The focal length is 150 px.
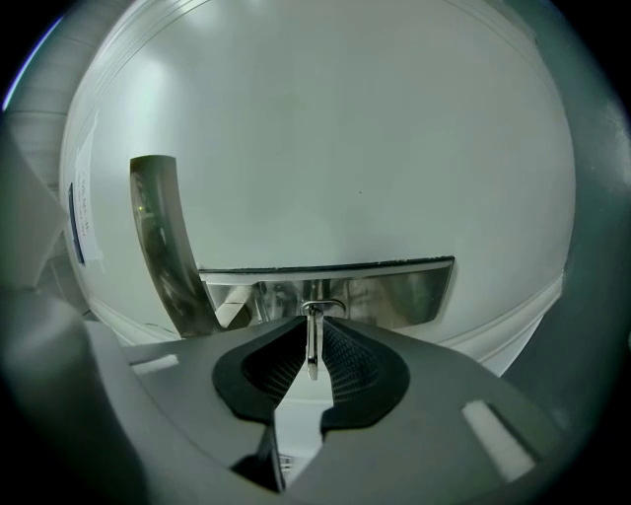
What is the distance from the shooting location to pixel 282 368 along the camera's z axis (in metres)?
0.07

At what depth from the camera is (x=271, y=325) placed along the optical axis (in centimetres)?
8.3

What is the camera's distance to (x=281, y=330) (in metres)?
0.08

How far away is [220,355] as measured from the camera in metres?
0.05

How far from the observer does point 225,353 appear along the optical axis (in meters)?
0.05

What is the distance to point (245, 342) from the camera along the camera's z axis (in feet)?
0.20
